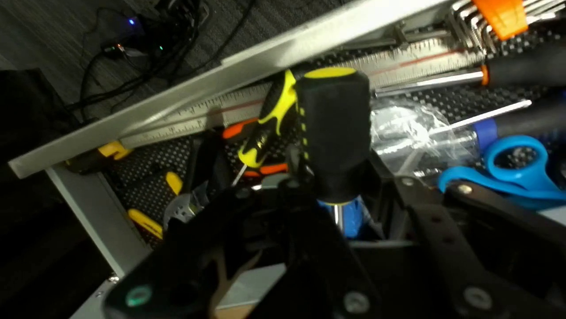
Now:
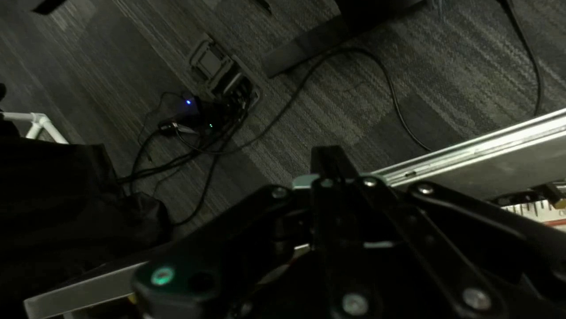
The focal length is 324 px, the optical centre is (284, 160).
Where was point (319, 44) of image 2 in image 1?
out of view
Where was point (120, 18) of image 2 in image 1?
out of view
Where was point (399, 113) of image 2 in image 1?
hidden
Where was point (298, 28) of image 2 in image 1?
out of view
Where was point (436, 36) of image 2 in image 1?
out of view
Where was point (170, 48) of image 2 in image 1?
out of view
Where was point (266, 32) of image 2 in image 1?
out of view
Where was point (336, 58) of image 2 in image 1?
out of view
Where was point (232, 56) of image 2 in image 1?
out of view
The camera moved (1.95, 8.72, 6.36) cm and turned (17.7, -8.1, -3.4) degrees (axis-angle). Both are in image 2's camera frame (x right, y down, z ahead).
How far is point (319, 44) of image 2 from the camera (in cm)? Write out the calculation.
Match in image 1: out of view, so can't triangulate
Estimated depth: about 111.4 cm
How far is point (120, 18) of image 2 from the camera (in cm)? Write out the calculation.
Match in image 1: out of view, so can't triangulate
Estimated depth: about 144.3 cm
